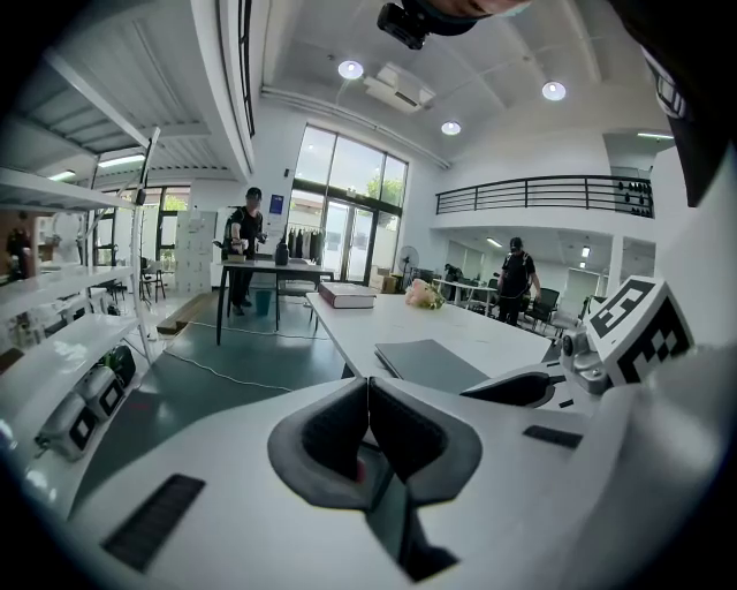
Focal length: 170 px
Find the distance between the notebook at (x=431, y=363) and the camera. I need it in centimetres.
28.0 cm

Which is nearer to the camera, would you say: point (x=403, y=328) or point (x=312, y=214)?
Point (x=403, y=328)

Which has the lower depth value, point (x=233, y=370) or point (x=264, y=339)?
Point (x=233, y=370)

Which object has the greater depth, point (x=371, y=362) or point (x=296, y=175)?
Point (x=296, y=175)

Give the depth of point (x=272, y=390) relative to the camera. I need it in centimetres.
102.2 cm

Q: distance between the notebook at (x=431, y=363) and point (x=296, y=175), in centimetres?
495.4 cm

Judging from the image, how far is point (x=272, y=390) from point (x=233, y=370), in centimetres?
39.9 cm

